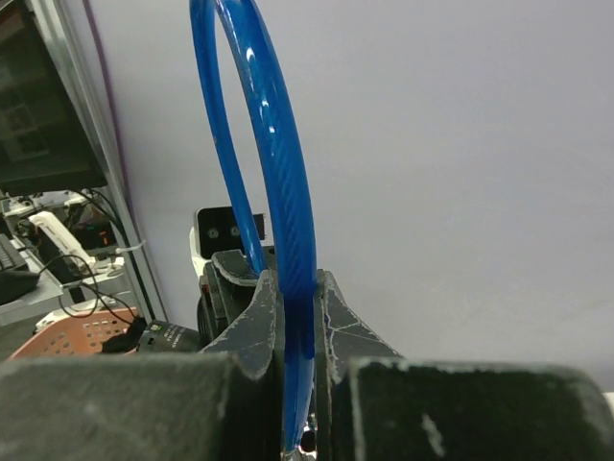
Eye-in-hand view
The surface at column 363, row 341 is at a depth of 8.4 cm.
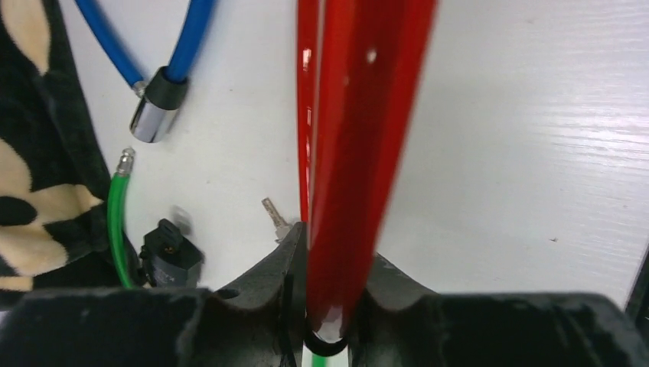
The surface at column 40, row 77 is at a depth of 28.9 cm.
